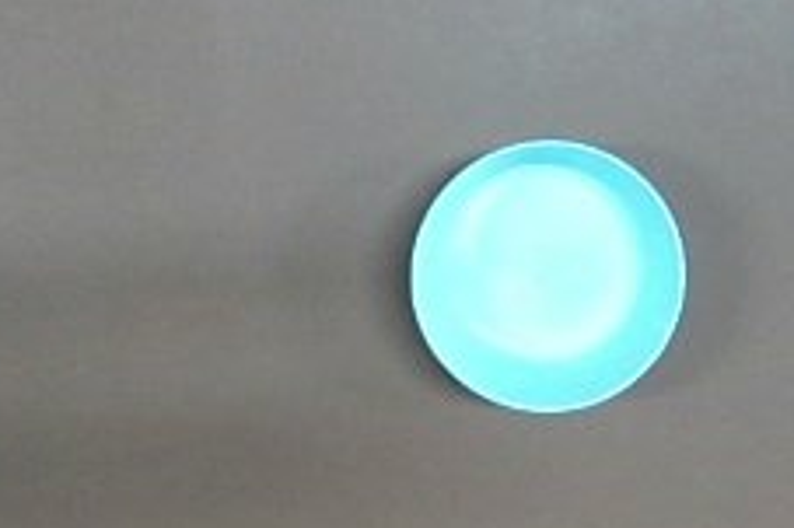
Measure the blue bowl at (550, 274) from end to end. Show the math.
Real size: about 12.4 cm
Edges: (410, 277), (687, 277)
Apparent size = 687 - 410 = 277 px
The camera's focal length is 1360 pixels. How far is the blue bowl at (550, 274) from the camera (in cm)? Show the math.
Distance = focal length * real size / apparent size = 1360 * 12.4 / 277 = 60.9 cm
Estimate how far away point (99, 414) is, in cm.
64.9
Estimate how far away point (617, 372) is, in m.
0.62
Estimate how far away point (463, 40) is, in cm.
62.6
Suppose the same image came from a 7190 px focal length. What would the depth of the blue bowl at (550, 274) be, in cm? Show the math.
Distance = focal length * real size / apparent size = 7190 * 12.4 / 277 = 321.9 cm
